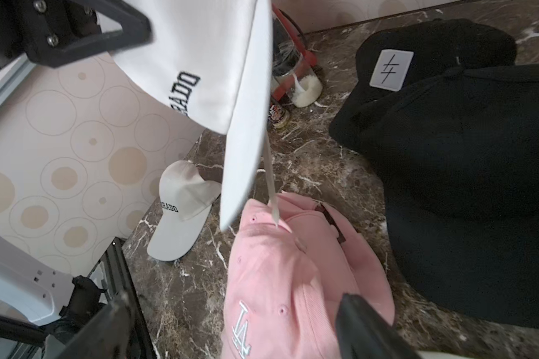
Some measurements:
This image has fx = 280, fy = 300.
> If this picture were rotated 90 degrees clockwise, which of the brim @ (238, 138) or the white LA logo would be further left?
The white LA logo.
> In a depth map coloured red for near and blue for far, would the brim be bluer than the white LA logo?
No.
